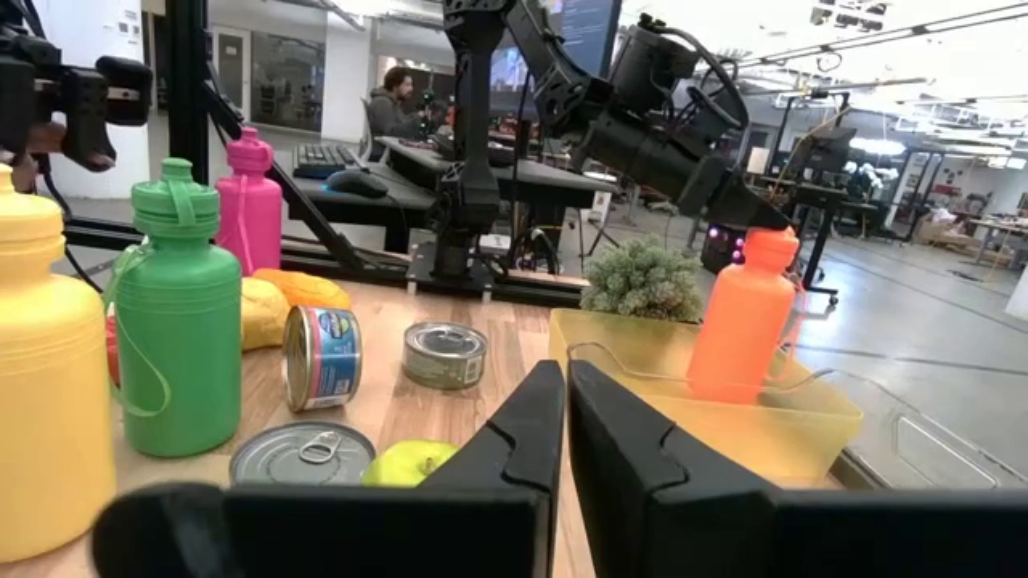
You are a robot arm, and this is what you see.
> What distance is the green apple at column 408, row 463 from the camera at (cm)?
roughly 29.5 cm
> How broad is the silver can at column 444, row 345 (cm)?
roughly 7.8 cm
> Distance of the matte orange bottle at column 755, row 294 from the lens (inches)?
roughly 19.3 in
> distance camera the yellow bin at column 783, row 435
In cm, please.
roughly 43.7 cm
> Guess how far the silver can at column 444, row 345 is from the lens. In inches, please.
roughly 20.4 in
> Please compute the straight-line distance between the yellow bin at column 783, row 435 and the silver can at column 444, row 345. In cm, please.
roughly 31.3 cm
